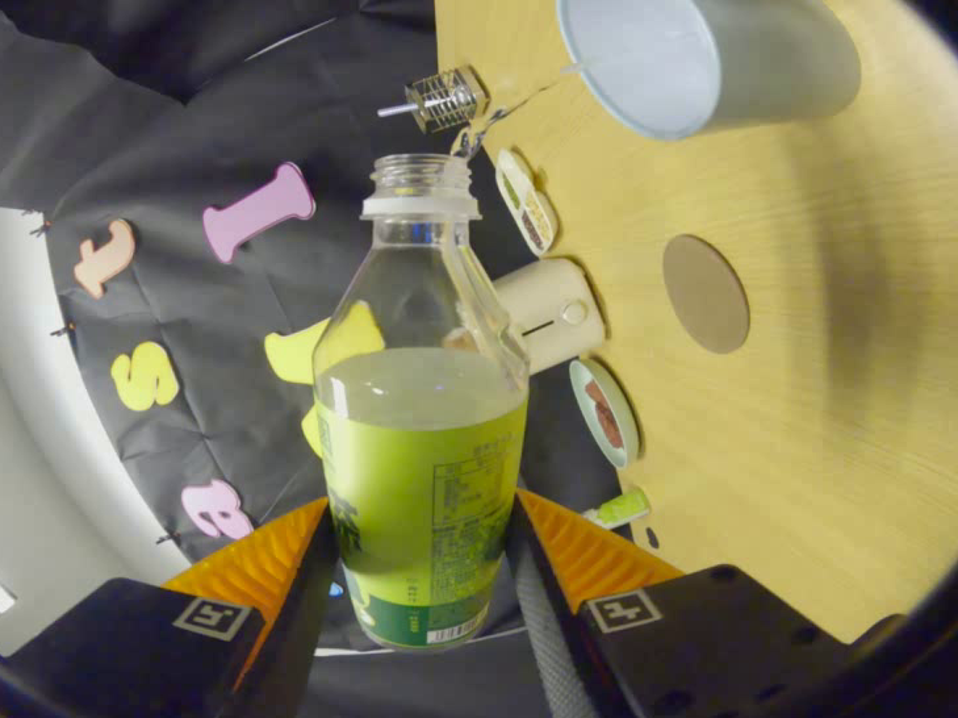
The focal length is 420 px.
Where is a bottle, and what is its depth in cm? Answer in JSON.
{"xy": [421, 392], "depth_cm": 9.3}
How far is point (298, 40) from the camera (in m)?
0.759
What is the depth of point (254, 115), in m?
0.824
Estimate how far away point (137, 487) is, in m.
1.049
